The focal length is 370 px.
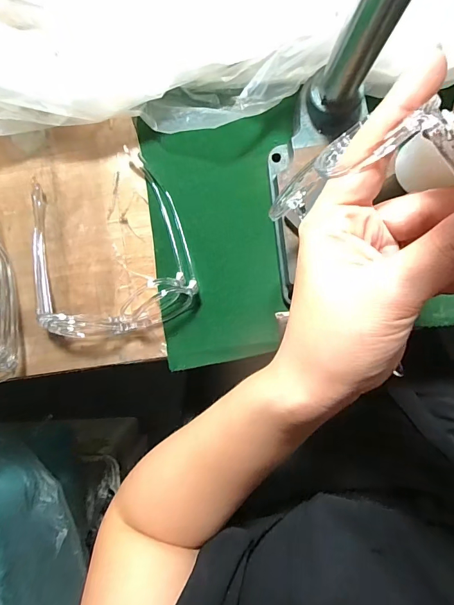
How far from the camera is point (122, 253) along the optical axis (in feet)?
1.15

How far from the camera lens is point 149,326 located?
0.35 m

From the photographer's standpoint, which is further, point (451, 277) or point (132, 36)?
point (132, 36)

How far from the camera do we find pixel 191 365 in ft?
1.13

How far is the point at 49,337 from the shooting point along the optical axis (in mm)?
353

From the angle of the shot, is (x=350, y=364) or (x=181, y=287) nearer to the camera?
(x=350, y=364)

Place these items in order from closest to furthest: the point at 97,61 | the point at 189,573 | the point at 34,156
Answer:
the point at 189,573 < the point at 97,61 < the point at 34,156

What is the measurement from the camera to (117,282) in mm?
356

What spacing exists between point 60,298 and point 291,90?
0.942 feet

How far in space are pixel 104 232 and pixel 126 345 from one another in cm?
11.0

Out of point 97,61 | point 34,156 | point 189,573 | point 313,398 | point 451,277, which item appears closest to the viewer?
point 451,277

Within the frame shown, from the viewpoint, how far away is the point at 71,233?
1.160ft

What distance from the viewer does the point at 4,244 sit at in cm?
35.6

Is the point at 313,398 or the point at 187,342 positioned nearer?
the point at 313,398

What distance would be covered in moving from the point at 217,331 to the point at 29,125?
0.841 ft

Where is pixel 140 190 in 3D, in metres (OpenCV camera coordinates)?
(-0.082, -0.107, 0.349)

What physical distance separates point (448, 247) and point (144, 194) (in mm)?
281

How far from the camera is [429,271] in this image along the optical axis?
13.2 cm

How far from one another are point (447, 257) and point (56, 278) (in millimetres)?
332

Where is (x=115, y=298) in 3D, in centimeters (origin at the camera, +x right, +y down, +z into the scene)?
(-10.7, -0.5, 35.7)

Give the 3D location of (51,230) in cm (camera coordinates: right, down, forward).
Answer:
(-17.0, -7.0, 35.4)

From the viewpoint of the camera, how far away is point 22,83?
29.6 cm

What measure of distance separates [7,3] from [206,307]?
320 mm
